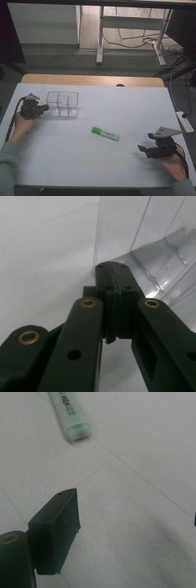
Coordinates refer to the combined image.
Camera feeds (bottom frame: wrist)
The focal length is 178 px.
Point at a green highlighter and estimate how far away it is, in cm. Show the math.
Pixel: (70, 413)
Edges: (58, 418), (81, 409)
Span in the image = √((81 − 58)² + (418 − 409)²) = 25 px
Physical span ≈ 2.4 cm
Depth = focal length × physical span ÷ span in the image = 178 × 2.4 ÷ 25 = 17.1 cm
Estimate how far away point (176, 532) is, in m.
0.13
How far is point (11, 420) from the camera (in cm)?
18.9
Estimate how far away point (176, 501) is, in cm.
14.4
